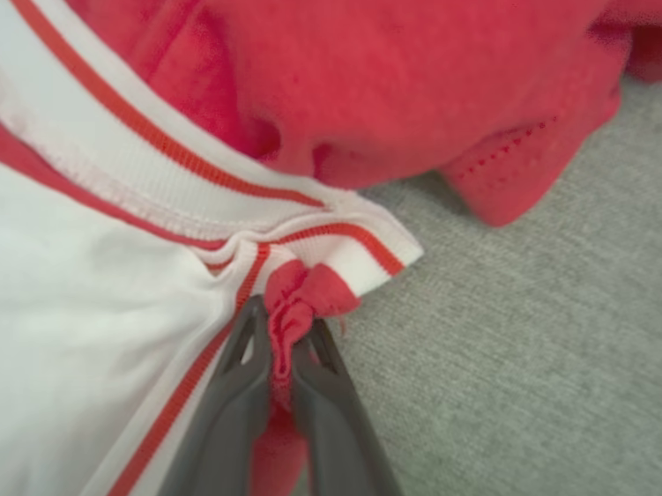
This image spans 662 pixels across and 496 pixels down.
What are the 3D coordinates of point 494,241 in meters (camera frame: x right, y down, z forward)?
(0.034, -0.001, 0.097)

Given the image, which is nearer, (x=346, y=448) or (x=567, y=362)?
(x=346, y=448)

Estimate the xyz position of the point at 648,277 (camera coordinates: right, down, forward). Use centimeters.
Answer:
(6.5, 0.6, 9.9)

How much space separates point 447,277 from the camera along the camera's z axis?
0.096m

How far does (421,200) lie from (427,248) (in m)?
0.010

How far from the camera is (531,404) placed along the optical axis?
9.5 centimetres

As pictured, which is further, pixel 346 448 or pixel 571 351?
pixel 571 351

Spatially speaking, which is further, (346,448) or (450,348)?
(450,348)

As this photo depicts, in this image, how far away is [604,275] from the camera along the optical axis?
0.098 metres

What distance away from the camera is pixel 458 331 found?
95 mm

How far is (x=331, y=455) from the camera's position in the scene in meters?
0.063

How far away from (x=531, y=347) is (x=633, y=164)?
0.044 metres

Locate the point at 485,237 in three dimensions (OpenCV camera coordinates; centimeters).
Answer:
(3.2, -0.2, 9.7)

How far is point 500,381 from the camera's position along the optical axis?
0.095 m

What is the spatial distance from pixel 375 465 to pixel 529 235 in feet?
0.197

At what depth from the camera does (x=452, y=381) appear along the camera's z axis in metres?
0.095

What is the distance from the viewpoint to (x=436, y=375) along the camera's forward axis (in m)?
0.094

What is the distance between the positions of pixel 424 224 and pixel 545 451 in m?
0.054

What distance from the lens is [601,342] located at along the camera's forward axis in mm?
97

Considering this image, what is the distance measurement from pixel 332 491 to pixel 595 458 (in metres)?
0.066

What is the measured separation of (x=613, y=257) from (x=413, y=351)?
0.150ft
